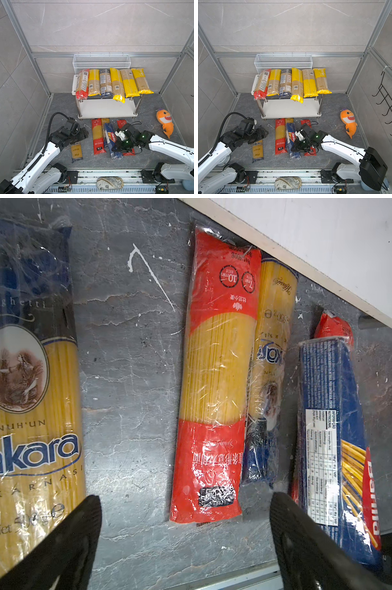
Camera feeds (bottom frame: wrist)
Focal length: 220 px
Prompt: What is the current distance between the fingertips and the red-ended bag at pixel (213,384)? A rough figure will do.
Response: 15 centimetres.

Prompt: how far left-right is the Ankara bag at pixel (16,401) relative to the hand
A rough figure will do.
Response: 12 centimetres to the left.

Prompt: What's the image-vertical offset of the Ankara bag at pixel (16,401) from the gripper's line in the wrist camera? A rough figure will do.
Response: 1 centimetre up.

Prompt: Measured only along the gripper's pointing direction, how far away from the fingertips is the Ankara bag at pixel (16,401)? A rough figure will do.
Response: 7 centimetres.

